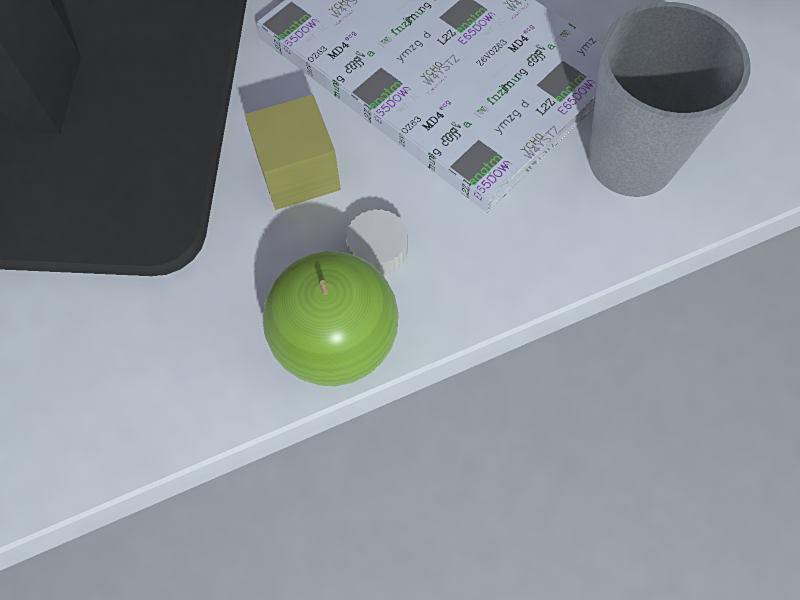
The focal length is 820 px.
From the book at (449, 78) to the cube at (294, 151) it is 11 cm.
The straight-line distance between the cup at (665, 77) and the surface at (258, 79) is 23 cm.
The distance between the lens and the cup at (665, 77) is 44 cm.
